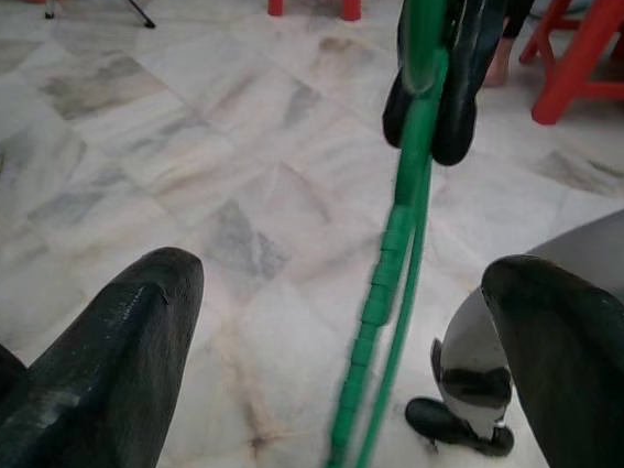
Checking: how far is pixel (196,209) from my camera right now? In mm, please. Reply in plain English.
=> Pixel (196,209) sits 1158 mm from the camera.
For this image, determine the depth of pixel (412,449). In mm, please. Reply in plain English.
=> The distance between the camera and pixel (412,449) comes out to 822 mm.
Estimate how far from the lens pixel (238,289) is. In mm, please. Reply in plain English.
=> Along the camera's viewing axis, pixel (238,289) is 1027 mm out.
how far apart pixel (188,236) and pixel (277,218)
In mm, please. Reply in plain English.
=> The actual distance between pixel (188,236) and pixel (277,218) is close to 224 mm.
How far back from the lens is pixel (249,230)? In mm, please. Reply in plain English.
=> The camera sees pixel (249,230) at a depth of 1115 mm.
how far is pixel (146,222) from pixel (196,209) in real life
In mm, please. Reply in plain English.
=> Straight-line distance, pixel (196,209) to pixel (146,222): 128 mm.
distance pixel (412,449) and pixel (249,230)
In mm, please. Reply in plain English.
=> A string stretched from pixel (412,449) to pixel (249,230) would measure 606 mm.
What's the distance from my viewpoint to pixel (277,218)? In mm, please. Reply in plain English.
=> Judging by eye, pixel (277,218) is 1130 mm from the camera.
